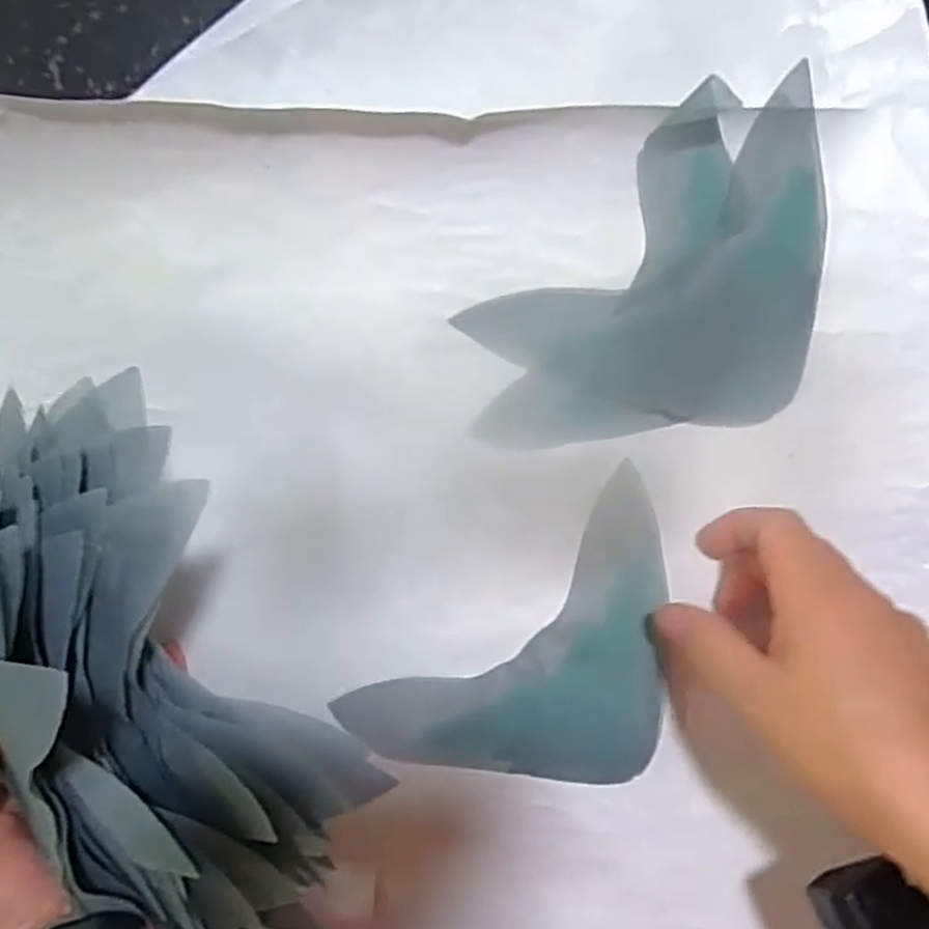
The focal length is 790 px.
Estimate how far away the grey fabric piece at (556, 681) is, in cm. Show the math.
Endpoints: (348, 732), (645, 487)
True size ≈ 18.0 cm
Apparent size = √((645 - 348)² + (732 - 487)²) = 385 px
Distance from the camera = focal length · true size / apparent size = 790 · 18.0 / 385 = 36.9 cm
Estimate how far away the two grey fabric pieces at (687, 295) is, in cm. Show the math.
Endpoints: (709, 76), (709, 425)
True size ≈ 15.4 cm
Apparent size = 425 - 76 = 349 px
Distance from the camera = focal length · true size / apparent size = 790 · 15.4 / 349 = 34.9 cm
